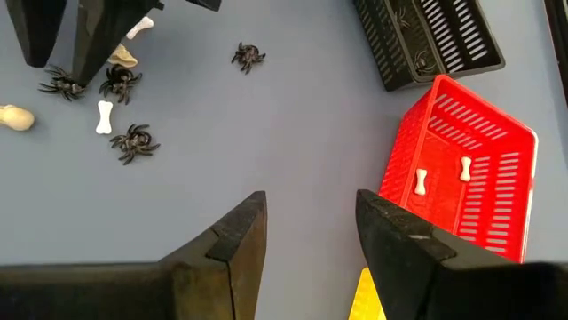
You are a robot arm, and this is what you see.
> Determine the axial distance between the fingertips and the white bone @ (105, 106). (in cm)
About 11.9 centimetres.
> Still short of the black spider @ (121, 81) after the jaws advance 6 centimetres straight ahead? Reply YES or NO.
YES.
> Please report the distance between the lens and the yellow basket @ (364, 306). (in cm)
About 20.9 centimetres.
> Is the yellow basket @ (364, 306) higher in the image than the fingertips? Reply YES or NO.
NO.
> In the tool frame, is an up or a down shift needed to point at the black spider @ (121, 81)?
Up.
